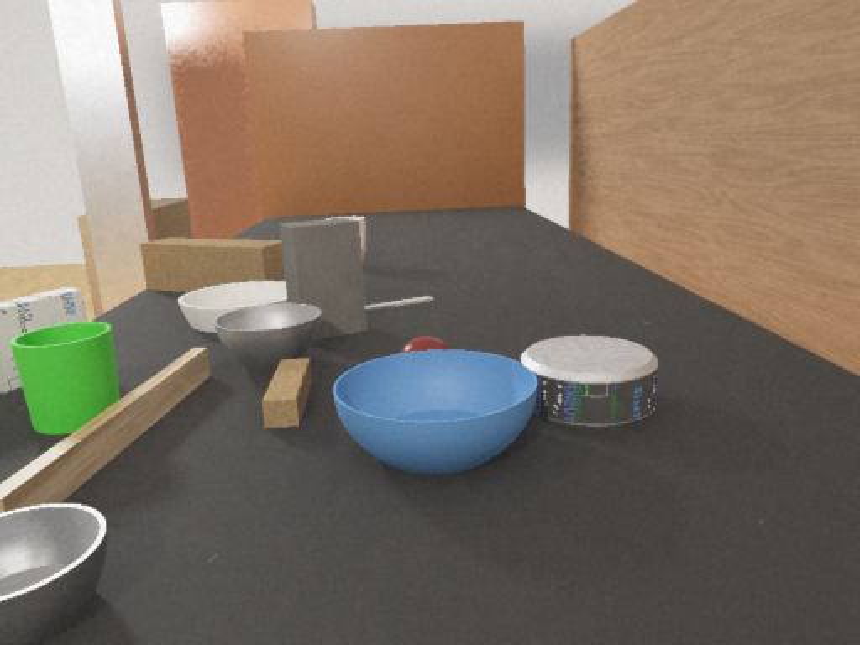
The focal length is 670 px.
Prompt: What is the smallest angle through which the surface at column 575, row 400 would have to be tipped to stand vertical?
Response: 0°

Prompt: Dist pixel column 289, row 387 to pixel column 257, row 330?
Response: 8 centimetres

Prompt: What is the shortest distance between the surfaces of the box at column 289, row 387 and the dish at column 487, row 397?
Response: 4 centimetres

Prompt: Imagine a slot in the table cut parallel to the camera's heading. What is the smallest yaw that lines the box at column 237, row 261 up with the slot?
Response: 64°

